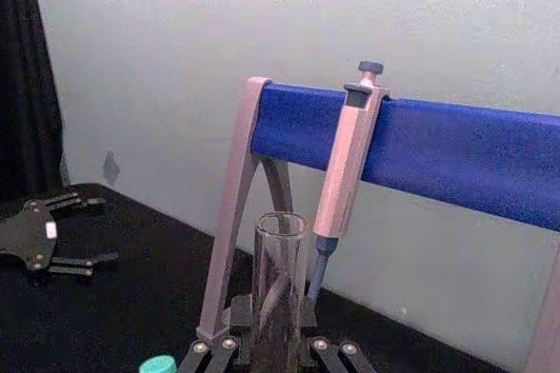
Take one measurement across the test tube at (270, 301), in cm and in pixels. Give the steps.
True size ≈ 1.6 cm
Opposite edges: (252, 300), (302, 303)
Size in pixels = √((302 − 252)² + (303 − 300)²) = 50 px
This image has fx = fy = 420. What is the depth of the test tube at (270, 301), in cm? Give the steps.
Depth = focal length × true size / size in pixels = 420 × 1.6 / 50 = 13.4 cm
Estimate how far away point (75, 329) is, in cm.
45.5
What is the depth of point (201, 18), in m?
0.58
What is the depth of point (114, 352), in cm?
42.3
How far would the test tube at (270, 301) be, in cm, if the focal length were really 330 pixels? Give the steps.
Depth = focal length × true size / size in pixels = 330 × 1.6 / 50 = 10.6 cm
